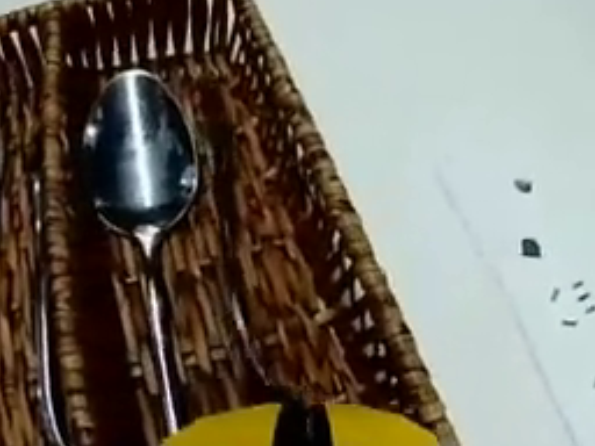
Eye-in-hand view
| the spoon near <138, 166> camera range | 16.6 cm |
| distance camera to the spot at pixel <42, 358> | 14.8 cm |
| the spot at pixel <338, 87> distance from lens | 23.4 cm |
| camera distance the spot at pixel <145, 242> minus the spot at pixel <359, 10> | -10.2 cm |
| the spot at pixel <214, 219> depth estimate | 18.5 cm |
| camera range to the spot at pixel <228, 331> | 16.3 cm |
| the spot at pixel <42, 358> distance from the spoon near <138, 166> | 7.6 cm |
